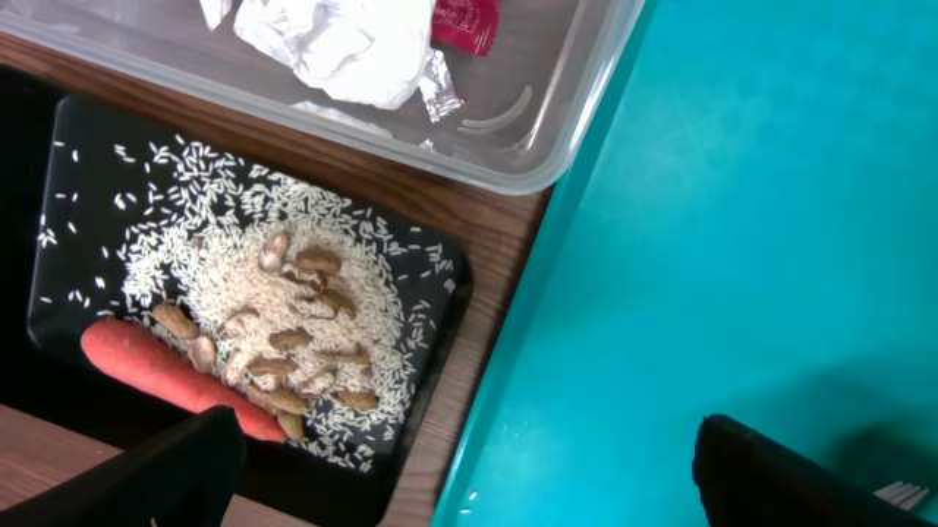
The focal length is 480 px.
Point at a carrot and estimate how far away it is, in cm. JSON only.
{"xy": [125, 352], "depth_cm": 27.8}
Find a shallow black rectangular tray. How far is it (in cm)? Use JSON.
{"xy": [53, 387], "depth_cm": 29.9}
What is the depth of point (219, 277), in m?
0.28
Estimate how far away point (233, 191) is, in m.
0.27
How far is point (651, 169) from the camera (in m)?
0.25
